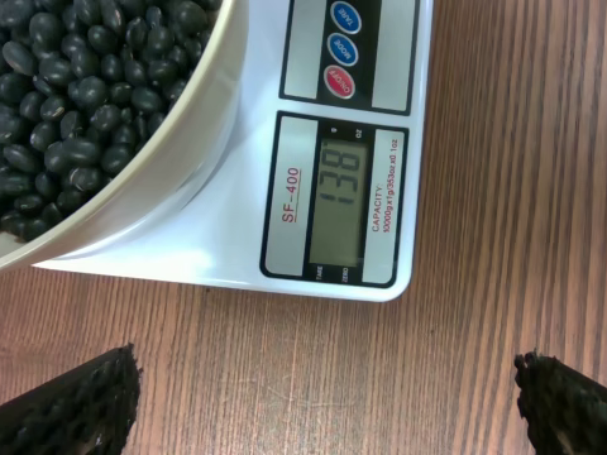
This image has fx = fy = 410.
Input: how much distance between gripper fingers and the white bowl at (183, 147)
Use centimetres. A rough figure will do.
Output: 7 centimetres.
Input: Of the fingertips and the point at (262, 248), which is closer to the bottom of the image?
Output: The fingertips.
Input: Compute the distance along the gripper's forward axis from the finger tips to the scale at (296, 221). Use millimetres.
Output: 80 millimetres.
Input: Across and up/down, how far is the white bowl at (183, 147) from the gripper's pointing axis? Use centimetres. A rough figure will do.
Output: Left 4 centimetres, up 5 centimetres.
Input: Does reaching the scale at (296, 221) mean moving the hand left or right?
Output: Left.
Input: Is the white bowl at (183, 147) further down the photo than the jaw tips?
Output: No.
